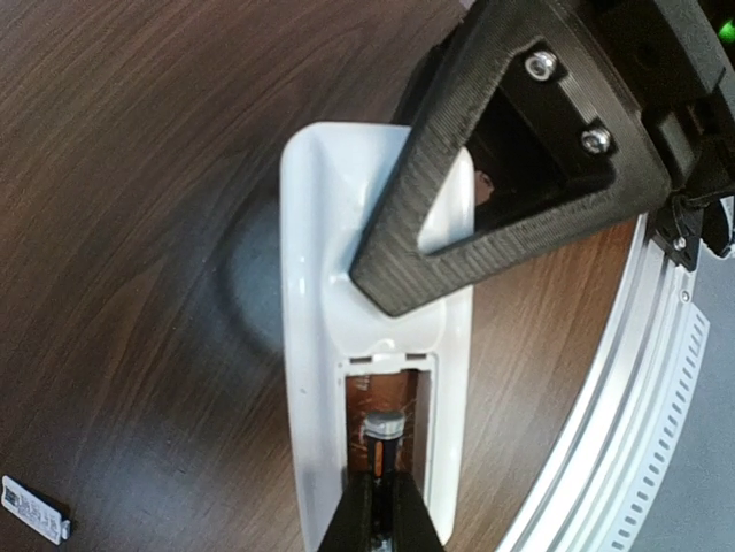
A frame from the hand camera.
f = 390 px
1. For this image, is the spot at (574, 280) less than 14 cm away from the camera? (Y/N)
N
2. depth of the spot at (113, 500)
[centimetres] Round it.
17
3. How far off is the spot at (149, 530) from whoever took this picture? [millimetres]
168
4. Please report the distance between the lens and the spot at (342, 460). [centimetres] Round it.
9
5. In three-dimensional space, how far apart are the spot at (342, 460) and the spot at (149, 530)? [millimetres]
176
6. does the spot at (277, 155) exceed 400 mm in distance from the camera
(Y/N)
N
